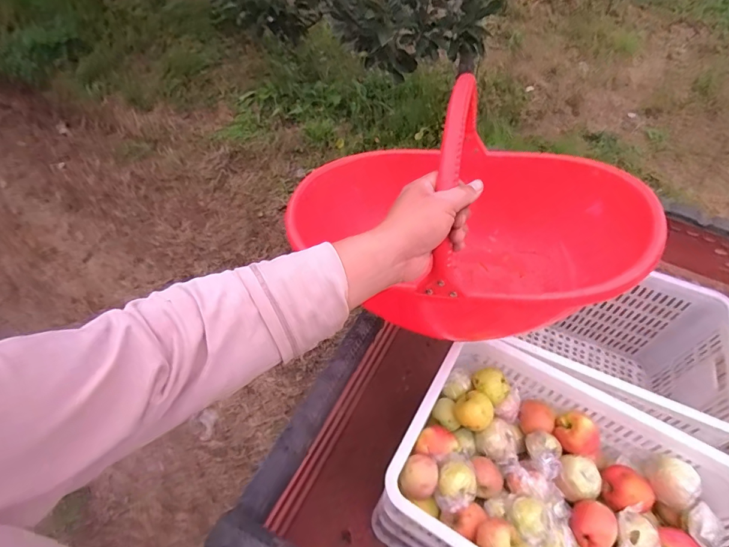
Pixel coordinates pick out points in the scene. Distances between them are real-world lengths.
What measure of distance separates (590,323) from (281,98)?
7.362ft

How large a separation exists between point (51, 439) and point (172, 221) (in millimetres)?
2111

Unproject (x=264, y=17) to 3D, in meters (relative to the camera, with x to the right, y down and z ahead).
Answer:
(-0.509, -1.299, 2.114)

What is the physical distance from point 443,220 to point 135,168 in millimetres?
2380

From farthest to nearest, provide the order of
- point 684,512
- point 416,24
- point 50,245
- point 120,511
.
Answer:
point 50,245
point 416,24
point 120,511
point 684,512

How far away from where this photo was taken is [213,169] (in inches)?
90.60

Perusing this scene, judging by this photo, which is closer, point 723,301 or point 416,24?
point 723,301

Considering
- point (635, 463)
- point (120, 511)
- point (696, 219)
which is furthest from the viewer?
point (120, 511)

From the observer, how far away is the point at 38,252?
6.336ft

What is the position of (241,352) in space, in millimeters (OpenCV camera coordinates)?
(-106, 68, 362)

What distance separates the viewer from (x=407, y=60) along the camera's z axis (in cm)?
150.1

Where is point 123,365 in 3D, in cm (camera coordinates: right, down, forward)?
(-16.6, 6.3, 28.7)

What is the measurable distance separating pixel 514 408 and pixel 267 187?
70.10 inches

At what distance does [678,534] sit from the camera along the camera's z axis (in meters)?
0.671

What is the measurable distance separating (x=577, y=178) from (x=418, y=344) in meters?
0.606

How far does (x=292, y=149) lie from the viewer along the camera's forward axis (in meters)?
2.329

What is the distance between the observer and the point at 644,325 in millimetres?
1037

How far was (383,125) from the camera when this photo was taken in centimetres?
240.8

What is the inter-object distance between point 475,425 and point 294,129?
2.205 meters

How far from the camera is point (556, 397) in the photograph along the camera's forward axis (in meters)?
0.784

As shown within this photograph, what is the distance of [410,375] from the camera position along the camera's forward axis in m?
1.065

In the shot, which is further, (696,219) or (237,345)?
(696,219)

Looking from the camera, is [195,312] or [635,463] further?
[635,463]
